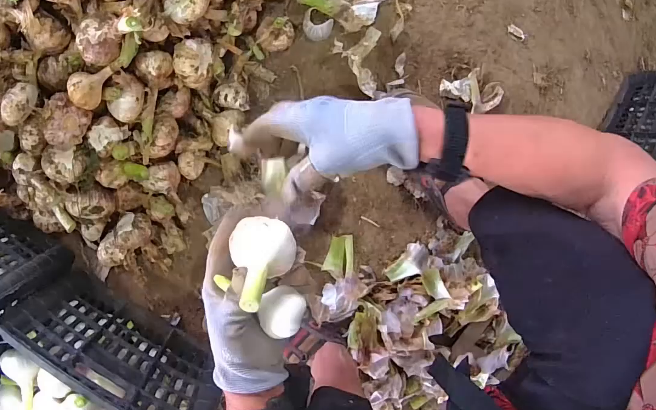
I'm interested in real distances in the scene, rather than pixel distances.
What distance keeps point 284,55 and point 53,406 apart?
542mm

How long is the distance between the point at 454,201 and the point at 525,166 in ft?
0.66

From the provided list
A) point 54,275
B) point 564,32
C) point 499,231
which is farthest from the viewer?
point 564,32

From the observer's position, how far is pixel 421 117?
277 millimetres

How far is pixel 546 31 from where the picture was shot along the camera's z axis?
52.5 centimetres

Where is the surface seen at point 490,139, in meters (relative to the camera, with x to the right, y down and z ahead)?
(0.129, -0.048, 0.271)

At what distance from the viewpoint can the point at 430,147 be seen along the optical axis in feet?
0.92

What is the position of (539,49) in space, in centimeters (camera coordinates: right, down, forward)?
(38.1, -25.0, 53.0)

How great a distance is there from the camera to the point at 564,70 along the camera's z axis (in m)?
0.54

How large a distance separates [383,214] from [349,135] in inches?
10.80

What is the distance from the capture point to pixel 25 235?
1.461 feet

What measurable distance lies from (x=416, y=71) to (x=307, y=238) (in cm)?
28.7

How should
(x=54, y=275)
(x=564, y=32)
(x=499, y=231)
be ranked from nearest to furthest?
(x=499, y=231) < (x=54, y=275) < (x=564, y=32)

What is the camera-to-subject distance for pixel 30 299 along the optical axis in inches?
14.11

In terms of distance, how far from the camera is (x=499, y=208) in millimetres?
318

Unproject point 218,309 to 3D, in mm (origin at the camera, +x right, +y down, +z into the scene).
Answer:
(-87, 87, 290)

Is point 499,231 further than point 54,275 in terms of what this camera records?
No

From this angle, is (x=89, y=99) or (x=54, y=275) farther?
(x=54, y=275)

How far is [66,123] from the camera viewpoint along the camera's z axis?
0.33 m

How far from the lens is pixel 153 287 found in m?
0.51

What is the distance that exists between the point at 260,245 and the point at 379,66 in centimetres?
34.0

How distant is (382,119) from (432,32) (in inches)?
12.44
